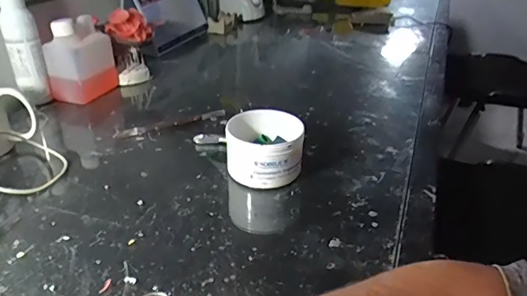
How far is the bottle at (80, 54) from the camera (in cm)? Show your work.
Opposite edges: (68, 17), (86, 104)
Physical size ≈ 14.6 cm
Size in the image = √((86 − 68)² + (104 − 17)²) = 89 px
Focal length ≈ 450 px
Distance from the camera = focal length × physical size / size in the image = 450 × 14.6 / 89 = 73.8 cm
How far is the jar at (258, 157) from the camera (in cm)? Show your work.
Opposite edges: (264, 109), (264, 189)
Physical size ≈ 9.8 cm
Size in the image = 189 − 109 = 80 px
Distance from the camera = focal length × physical size / size in the image = 450 × 9.8 / 80 = 55.1 cm
